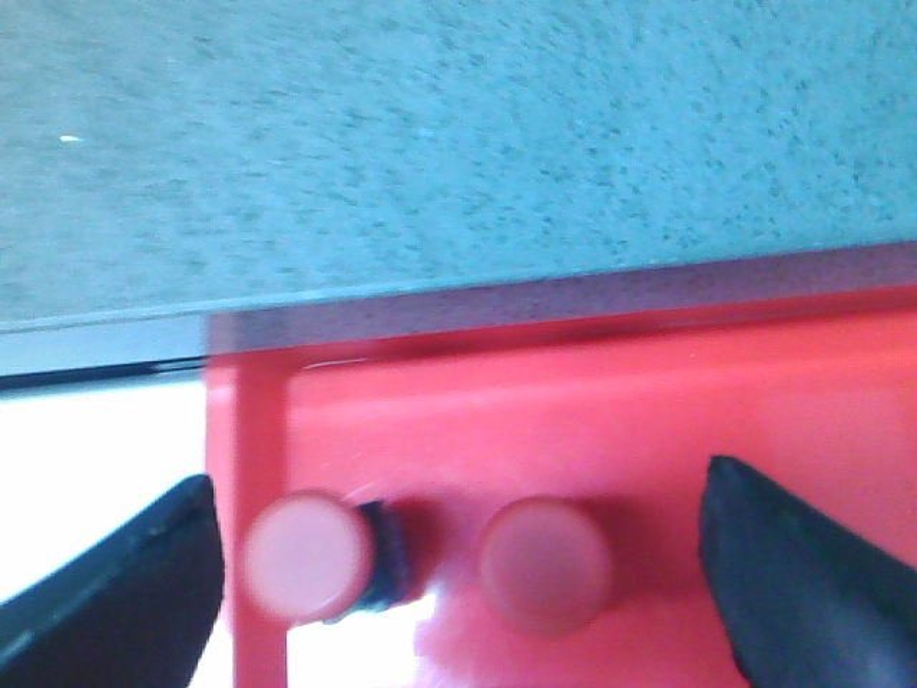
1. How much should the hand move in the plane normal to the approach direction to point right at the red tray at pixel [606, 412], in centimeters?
right by 5.6, down by 5.8
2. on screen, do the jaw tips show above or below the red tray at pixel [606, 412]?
below
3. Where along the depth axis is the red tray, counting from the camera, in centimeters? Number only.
27.8
